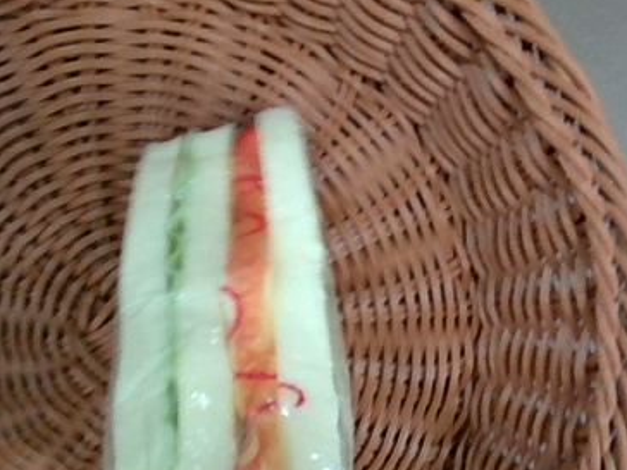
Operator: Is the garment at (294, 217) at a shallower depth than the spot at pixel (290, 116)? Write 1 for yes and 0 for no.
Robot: This photo doesn't show any garment.
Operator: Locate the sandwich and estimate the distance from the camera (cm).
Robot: (229, 431), 13 centimetres
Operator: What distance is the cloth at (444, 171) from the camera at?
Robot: I can't see the cloth here.
